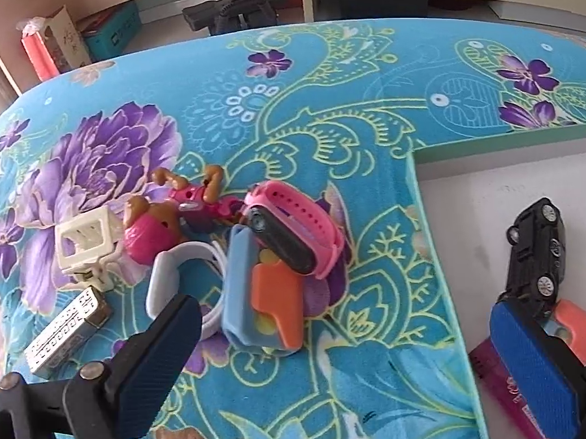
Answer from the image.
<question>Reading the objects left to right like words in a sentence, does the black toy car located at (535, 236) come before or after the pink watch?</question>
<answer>After.</answer>
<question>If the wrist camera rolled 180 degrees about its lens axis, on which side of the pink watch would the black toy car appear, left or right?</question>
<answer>Left.</answer>
